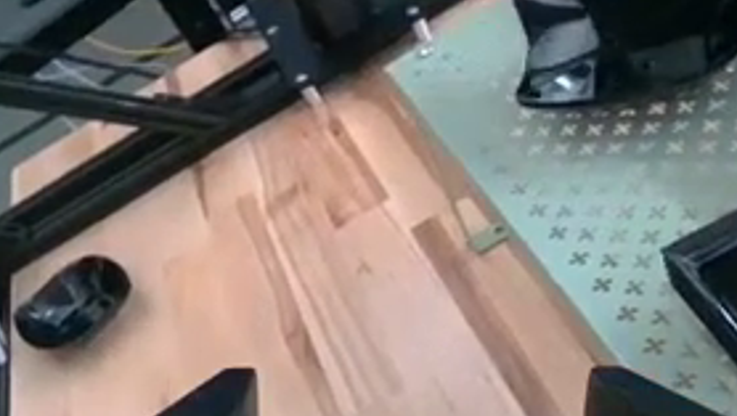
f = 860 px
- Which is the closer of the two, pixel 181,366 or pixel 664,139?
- Pixel 664,139.
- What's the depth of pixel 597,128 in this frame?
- 35cm.
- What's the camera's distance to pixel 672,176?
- 32cm.
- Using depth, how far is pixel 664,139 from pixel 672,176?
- 2cm.
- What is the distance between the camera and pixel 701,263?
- 25cm.
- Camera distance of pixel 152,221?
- 71cm.
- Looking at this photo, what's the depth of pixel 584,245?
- 31cm.
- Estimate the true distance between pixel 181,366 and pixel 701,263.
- 39cm.
